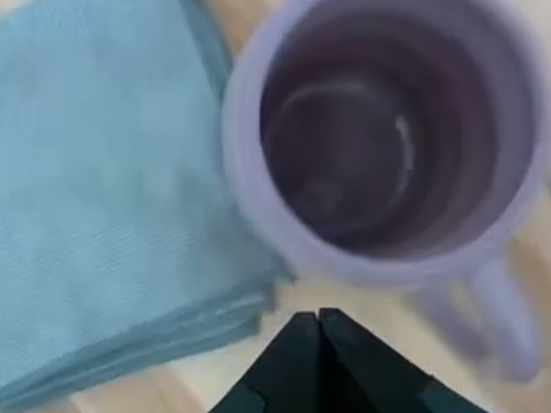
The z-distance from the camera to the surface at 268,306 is 235 mm.
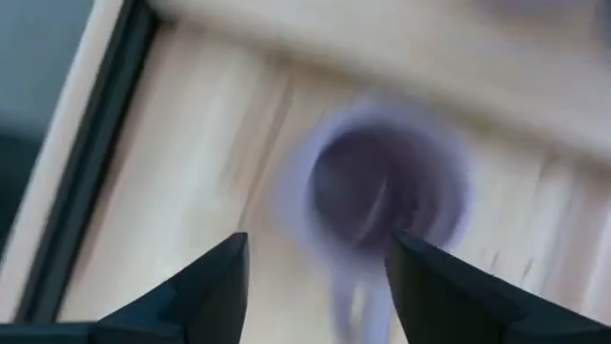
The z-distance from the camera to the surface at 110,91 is 219 mm.
